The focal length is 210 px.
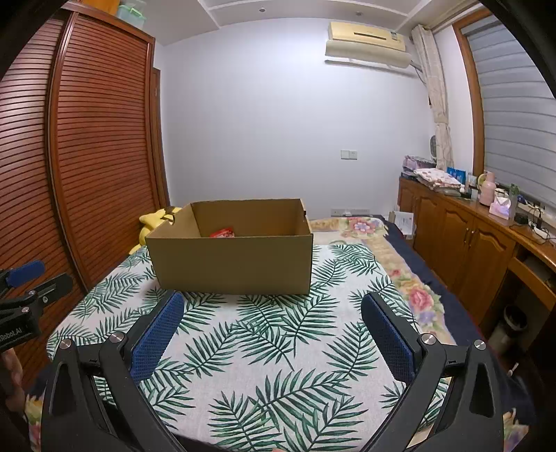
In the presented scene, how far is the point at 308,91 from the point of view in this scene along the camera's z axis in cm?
174.3

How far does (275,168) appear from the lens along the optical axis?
2082mm

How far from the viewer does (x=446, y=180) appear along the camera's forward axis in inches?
50.20

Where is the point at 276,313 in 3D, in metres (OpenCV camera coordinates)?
(0.008, 0.139, 0.340)

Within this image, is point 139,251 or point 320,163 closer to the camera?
point 139,251

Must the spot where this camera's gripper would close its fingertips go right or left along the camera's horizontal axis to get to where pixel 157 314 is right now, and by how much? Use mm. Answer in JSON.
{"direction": "left", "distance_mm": 50}

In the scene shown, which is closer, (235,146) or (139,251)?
(139,251)

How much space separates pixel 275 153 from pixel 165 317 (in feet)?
6.881

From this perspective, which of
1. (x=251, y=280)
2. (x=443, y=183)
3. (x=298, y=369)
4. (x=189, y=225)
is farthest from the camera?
(x=443, y=183)

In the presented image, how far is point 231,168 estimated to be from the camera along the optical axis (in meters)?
2.112

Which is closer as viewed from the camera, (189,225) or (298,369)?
(298,369)

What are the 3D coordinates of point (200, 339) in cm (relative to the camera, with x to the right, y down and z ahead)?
(-11.0, 16.9, 28.6)

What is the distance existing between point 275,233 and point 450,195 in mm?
1516

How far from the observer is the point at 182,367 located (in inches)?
9.27

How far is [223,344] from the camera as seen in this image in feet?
0.924

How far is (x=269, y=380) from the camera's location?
0.736 feet

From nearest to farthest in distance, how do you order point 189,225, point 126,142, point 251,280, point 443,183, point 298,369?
1. point 298,369
2. point 251,280
3. point 189,225
4. point 126,142
5. point 443,183

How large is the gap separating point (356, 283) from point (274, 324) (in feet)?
0.639

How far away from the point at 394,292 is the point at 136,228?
1209mm

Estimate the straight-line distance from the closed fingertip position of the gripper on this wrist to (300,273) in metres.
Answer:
0.245

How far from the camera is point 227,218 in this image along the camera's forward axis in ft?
1.895

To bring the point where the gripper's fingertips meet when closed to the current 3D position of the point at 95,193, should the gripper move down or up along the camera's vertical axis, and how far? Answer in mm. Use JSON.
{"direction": "up", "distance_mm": 202}

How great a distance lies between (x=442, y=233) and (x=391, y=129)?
119.4 centimetres

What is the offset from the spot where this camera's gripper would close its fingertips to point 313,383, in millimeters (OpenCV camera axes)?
(50, 156, 86)

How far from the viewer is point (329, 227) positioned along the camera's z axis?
1.354 metres

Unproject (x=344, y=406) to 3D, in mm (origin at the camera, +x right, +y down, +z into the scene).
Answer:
(84, 206, 177)

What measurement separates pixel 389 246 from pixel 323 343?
0.997m
